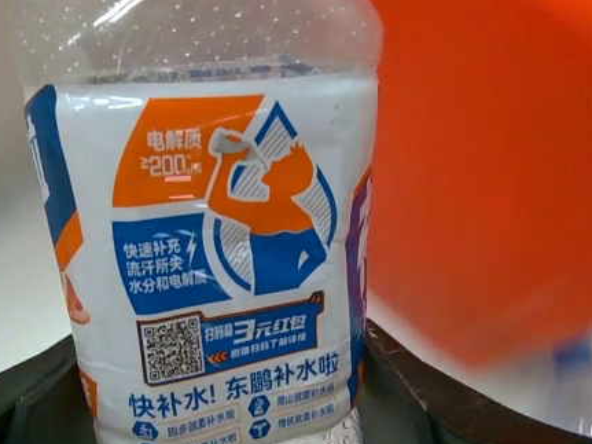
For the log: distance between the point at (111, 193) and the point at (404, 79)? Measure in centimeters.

About 22.4 cm

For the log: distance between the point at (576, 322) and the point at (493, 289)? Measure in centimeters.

About 5.0 cm

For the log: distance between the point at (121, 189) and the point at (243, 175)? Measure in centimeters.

About 1.8 cm

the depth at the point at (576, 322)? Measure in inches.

About 12.9 in

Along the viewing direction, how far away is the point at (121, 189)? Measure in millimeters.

About 75 mm

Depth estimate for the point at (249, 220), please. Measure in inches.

About 3.2 in

